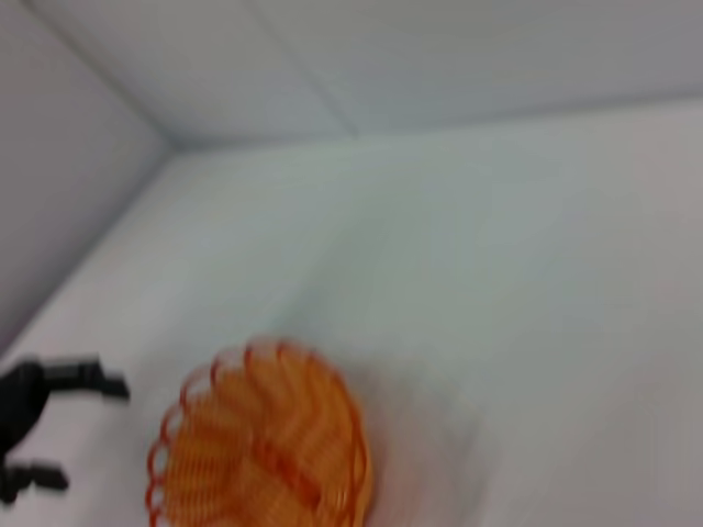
> Taking the basket at pixel [265, 445] as the closer one, how much farther is pixel [224, 290]? Roughly is fine. Use a full sentence.
The distance from the camera to pixel [224, 290] exceeds that to the basket at pixel [265, 445] by 0.16 m.
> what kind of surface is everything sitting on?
a plain white, flat surface
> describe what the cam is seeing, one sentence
A blurry wrist-cam view of an orange woven basket with a looped rim on a white surface, with black gripper fingers at the left edge and pale panels behind.
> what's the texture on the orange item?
woven, wicker-like
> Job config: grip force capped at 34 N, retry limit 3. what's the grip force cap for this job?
The grip force is capped at 34 N.
> Which is closer to where the photo was taken from, pixel [41, 156] or pixel [170, 253]? Use a full sentence.
Comparing how far pixel [41, 156] and pixel [170, 253] are from the camera, the nearer is pixel [170, 253].
